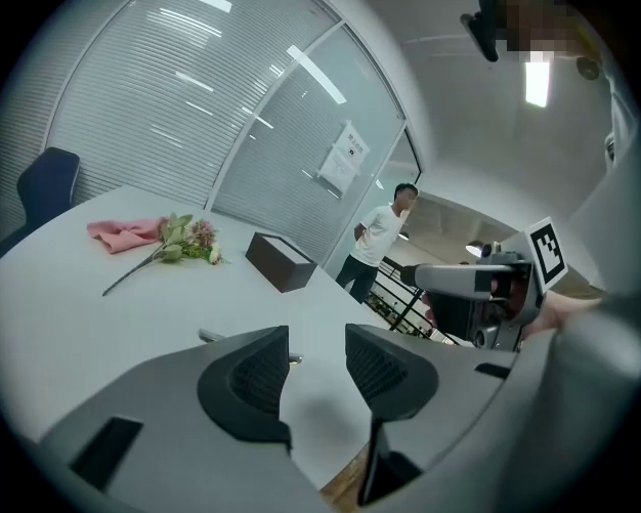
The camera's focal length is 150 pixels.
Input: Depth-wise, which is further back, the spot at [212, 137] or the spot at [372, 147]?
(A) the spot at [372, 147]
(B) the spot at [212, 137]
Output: (A) the spot at [372, 147]
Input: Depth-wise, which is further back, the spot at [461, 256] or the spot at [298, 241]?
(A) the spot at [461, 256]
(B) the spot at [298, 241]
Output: (A) the spot at [461, 256]
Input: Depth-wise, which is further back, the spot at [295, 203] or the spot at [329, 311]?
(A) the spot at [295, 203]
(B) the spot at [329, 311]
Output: (A) the spot at [295, 203]
